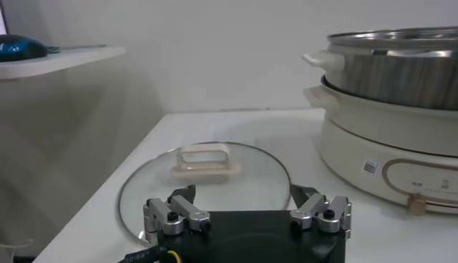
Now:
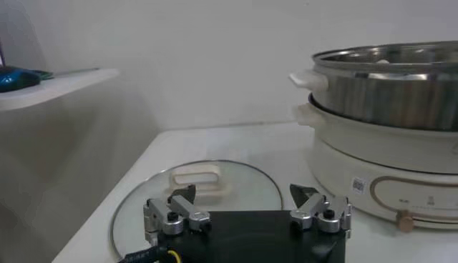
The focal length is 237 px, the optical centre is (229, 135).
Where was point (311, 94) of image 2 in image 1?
[324, 76]
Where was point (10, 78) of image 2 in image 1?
[17, 48]
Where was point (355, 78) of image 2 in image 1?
[373, 55]
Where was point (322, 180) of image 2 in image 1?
[332, 164]
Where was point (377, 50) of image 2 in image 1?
[394, 34]
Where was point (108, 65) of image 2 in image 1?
[114, 43]
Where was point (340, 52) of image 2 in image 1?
[355, 34]
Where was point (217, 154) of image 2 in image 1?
[223, 136]
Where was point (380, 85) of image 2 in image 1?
[399, 62]
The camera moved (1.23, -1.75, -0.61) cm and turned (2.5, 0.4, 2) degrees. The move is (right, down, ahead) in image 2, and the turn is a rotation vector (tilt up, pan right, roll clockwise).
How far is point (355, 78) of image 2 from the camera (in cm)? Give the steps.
Same point in image 1: (373, 55)
Lens distortion: small
Corrected for the turn = (373, 55) rotated by (-2.5, -0.4, -2) degrees = (366, 62)
Shift in y = 62 - 78 = -16 px
Pixels from centre = 62 - 135 = -73 px
Depth = (focal length * move down - pixels from centre * move ahead) / shift = (237 * (-1.75) - (-73) * (-0.61)) / (-16) = (-414.75 - 44.53) / (-16) = -459.28 / (-16) = 28.7 cm
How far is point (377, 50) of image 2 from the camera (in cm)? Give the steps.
Same point in image 1: (394, 34)
Lens distortion: small
Corrected for the turn = (394, 34) rotated by (-2.5, -0.4, -2) degrees = (385, 41)
Shift in y = 41 - 50 = -9 px, too small to triangulate
Estimated depth: about 46.4 cm
